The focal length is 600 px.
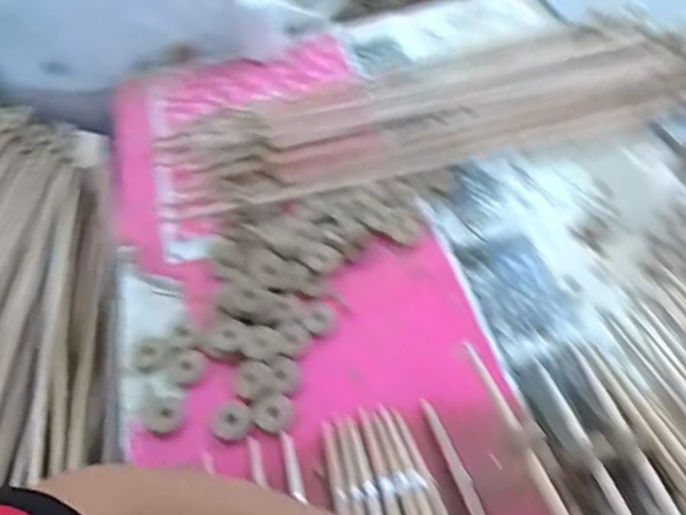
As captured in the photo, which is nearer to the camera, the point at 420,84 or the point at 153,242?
the point at 153,242

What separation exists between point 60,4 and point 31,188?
0.902ft

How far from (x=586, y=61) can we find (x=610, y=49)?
0.123ft

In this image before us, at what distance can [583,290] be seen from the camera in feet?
1.986

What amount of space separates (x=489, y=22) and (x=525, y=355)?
0.606 meters

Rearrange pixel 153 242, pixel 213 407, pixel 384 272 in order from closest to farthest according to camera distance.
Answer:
pixel 213 407 → pixel 384 272 → pixel 153 242

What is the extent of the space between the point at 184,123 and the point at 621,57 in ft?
1.889

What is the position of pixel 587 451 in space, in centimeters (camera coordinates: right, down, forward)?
(19.2, 15.2, 47.4)

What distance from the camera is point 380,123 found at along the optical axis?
0.744 metres

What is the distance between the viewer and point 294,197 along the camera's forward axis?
69.2 centimetres

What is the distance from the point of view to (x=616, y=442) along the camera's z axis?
0.485m

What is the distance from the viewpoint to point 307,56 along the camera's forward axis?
921 mm

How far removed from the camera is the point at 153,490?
355mm

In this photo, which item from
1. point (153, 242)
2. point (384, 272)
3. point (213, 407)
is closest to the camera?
point (213, 407)

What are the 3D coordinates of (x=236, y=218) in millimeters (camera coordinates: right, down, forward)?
(-121, -44, 691)

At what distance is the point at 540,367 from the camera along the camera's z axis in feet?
1.814

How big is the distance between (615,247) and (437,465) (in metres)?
0.306

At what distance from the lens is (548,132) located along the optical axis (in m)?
0.730

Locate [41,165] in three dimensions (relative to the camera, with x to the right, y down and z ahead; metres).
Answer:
(-0.443, -0.136, 0.889)

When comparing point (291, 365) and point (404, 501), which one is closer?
point (404, 501)

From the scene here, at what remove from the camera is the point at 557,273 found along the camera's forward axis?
622 mm

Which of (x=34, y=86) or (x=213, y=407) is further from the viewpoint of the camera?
(x=34, y=86)

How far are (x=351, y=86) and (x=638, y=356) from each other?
0.482m
